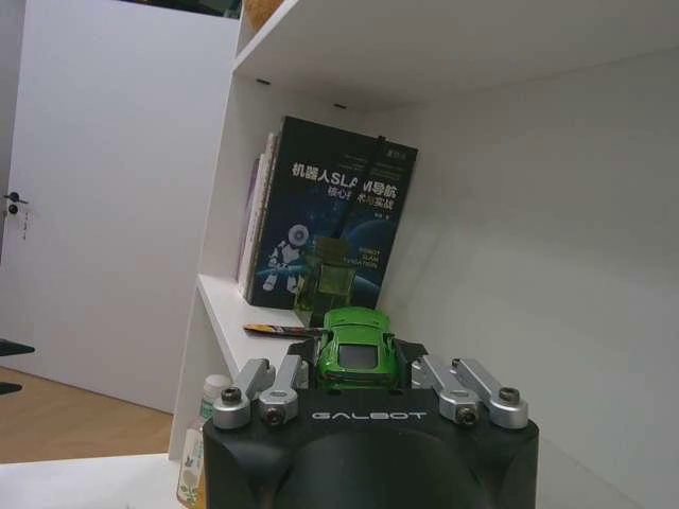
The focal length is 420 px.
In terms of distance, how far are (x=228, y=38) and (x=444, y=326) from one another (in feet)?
5.511

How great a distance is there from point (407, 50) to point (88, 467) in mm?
780

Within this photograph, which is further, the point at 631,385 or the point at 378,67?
the point at 378,67

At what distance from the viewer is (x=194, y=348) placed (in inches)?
28.39

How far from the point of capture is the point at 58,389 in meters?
1.915

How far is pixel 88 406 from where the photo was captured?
1859mm

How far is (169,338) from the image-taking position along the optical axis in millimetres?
1969

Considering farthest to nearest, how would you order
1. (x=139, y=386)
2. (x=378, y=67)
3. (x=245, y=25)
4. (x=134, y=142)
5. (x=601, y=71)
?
1. (x=139, y=386)
2. (x=134, y=142)
3. (x=245, y=25)
4. (x=378, y=67)
5. (x=601, y=71)

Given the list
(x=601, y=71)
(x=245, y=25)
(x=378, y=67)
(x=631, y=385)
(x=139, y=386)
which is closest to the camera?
(x=631, y=385)

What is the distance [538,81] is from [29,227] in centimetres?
209.4

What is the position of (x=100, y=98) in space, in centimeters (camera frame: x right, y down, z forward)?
(-98.5, -67.5, 173.4)

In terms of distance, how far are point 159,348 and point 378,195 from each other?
1708 millimetres

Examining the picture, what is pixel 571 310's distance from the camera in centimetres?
34.7

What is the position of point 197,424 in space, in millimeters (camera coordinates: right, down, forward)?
(-209, 257, 635)

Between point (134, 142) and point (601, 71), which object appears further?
point (134, 142)

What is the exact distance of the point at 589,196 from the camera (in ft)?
1.133

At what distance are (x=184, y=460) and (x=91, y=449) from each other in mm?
1266

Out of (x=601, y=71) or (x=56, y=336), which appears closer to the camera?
(x=601, y=71)

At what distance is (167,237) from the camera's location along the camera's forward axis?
184.6cm

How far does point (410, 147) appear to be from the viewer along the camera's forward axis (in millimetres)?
569

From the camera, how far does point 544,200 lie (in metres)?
0.385

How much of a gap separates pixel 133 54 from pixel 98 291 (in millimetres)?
1045

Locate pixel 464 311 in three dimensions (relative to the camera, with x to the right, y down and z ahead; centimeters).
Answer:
(14.5, 5.9, 46.2)
